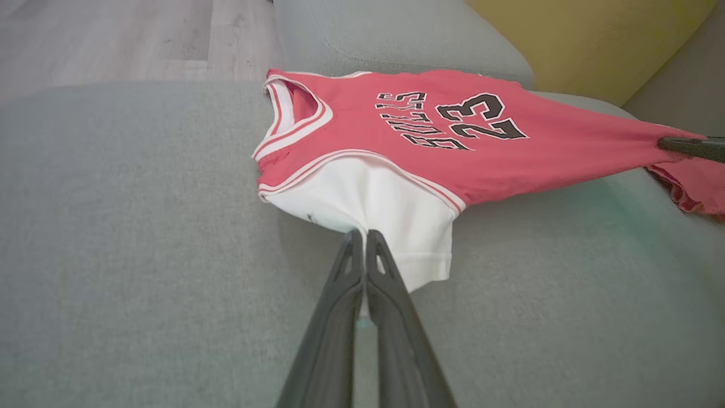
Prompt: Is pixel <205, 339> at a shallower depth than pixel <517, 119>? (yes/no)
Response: Yes

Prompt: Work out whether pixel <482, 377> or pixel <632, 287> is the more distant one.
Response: pixel <632, 287>

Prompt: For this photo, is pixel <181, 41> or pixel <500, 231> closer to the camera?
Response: pixel <500, 231>

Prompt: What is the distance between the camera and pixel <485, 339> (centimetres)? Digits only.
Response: 19.8

